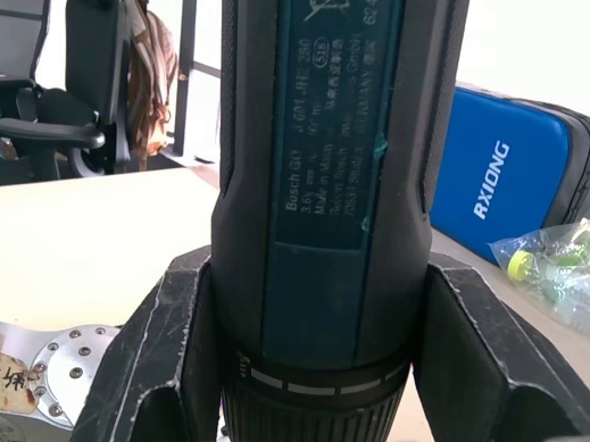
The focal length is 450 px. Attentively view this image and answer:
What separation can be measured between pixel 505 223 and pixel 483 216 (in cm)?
2.8

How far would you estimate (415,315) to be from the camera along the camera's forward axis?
7.6 centimetres

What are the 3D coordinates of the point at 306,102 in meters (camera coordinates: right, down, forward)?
(0.001, -0.015, 0.058)

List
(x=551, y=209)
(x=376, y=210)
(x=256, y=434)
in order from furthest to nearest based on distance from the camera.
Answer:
(x=551, y=209)
(x=256, y=434)
(x=376, y=210)

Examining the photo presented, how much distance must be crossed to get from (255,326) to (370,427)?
3.0 cm

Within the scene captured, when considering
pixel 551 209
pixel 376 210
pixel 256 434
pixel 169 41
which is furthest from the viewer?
pixel 169 41

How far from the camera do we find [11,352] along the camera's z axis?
19.8cm

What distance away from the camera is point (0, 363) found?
0.192 m

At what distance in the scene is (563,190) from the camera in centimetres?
50.9

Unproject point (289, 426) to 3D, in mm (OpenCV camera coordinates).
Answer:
(-1, 36, 78)

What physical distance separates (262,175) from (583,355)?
0.475 metres

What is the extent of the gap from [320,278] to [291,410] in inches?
1.02

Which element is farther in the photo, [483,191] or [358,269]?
[483,191]

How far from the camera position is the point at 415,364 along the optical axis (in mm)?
84

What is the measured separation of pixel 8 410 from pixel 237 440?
0.144 metres

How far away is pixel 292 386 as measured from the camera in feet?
0.242

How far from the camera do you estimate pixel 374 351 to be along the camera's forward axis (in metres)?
0.072

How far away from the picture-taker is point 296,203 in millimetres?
62

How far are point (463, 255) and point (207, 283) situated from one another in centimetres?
53.8

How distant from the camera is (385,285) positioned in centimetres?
6.8

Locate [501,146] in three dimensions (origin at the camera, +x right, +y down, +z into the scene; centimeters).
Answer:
(25.1, -9.1, 54.6)

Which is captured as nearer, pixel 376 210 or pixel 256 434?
pixel 376 210

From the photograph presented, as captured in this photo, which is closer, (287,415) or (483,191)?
(287,415)
